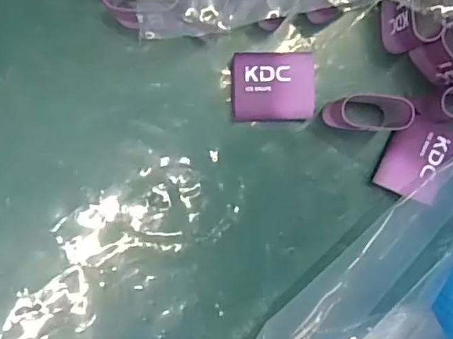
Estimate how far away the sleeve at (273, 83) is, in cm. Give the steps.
Opposite edges: (231, 86), (315, 86)
Physical size ≈ 4.5 cm
Size in the image = 315 - 231 = 84 px
Focal length ≈ 540 px
Depth = focal length · physical size / size in the image = 540 · 4.5 / 84 = 28.9 cm
